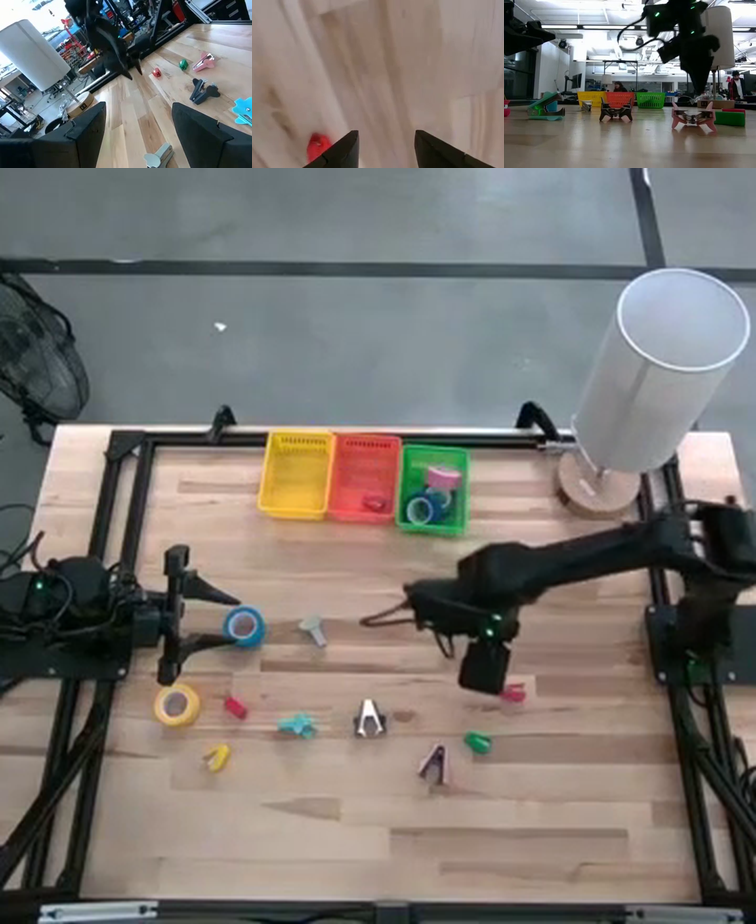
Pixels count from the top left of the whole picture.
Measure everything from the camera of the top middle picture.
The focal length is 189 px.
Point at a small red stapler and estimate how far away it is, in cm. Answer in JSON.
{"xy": [316, 146], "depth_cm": 15.9}
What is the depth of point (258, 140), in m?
0.17
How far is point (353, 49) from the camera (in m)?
0.14
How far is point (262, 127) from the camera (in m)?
0.16
